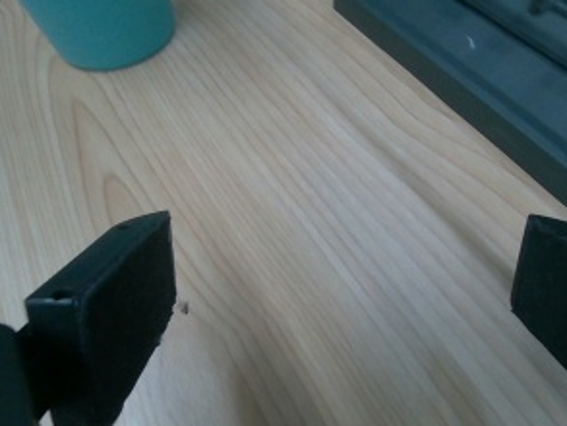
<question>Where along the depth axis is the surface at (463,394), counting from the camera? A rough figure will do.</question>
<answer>113 mm</answer>
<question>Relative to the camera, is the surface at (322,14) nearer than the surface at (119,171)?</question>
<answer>No</answer>
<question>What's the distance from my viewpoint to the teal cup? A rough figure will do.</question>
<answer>180 mm</answer>
